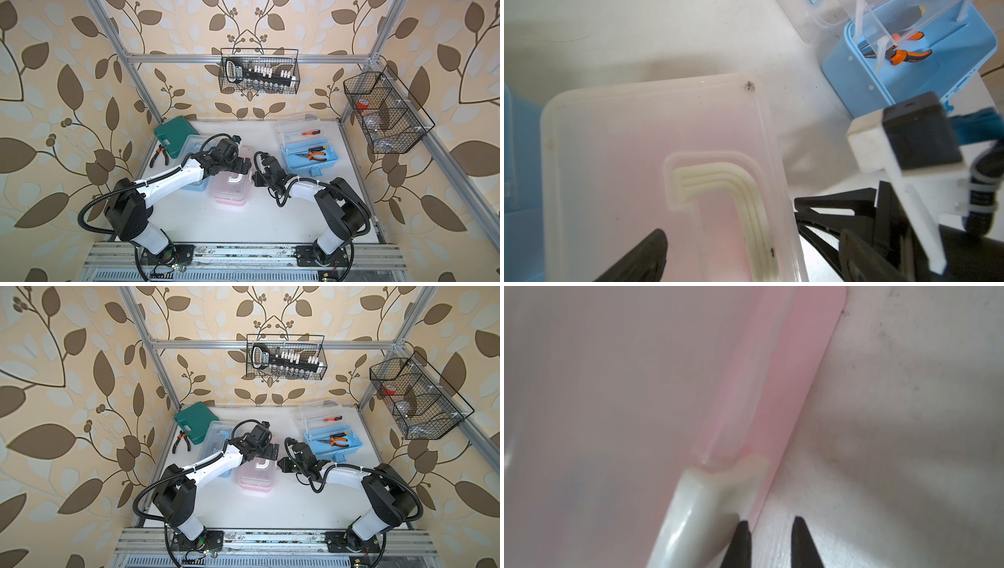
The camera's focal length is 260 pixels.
tool tip to the white latch located at (684, 522)	3.6 cm
